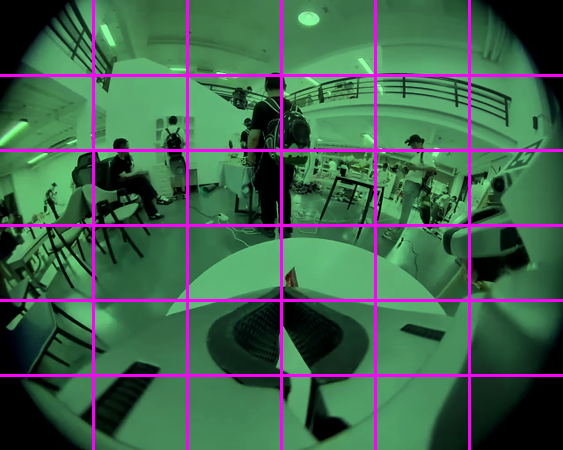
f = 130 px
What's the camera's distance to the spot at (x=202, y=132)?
About 2.97 m from the camera.
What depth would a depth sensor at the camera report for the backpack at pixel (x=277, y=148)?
0.98 m from the camera.
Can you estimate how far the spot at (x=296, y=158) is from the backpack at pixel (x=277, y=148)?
Straight line: 0.17 m.
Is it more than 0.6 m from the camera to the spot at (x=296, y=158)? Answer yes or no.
Yes.
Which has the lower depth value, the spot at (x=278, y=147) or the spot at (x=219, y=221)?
The spot at (x=278, y=147) is in front.
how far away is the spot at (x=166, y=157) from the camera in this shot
2.10 m, roughly.
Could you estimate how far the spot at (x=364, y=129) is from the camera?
The camera is 3.86 m from the spot at (x=364, y=129).
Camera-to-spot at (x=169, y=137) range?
That's 1.94 m.
